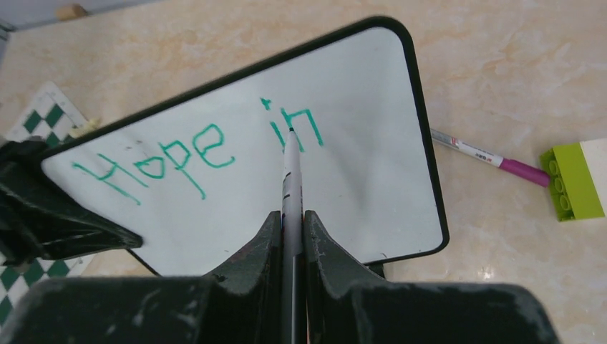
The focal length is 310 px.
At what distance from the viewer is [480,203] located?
0.301m

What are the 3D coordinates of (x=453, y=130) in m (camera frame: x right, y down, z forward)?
(0.158, -0.046, 0.323)

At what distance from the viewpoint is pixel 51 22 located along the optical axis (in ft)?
1.995

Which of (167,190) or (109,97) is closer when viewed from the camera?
(167,190)

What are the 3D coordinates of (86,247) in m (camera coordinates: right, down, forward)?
(-0.200, 0.068, 0.283)

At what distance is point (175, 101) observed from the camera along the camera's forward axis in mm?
202

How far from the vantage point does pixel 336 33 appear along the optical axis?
6.60 inches

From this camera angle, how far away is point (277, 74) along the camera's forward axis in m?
0.185

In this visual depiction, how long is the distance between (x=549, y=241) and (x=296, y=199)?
10.59 inches

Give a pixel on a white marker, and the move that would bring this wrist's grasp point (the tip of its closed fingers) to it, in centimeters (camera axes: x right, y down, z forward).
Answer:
[290, 175], offset (-0.2, -2.0, 0.5)

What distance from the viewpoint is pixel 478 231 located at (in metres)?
0.297

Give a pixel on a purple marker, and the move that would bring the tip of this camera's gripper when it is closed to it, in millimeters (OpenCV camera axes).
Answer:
(487, 155), offset (183, -38, 151)

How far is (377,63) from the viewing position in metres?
0.177

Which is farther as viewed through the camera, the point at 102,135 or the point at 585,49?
the point at 585,49

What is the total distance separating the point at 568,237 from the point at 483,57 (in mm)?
195

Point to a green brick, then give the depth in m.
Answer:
(570, 180), 0.256 m

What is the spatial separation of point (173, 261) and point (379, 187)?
0.717 feet

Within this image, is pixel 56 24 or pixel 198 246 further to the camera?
pixel 56 24

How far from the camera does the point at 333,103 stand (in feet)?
0.637

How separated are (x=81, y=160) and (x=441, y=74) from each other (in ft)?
1.176

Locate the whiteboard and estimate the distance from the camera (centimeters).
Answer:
(357,193), 24.1 centimeters
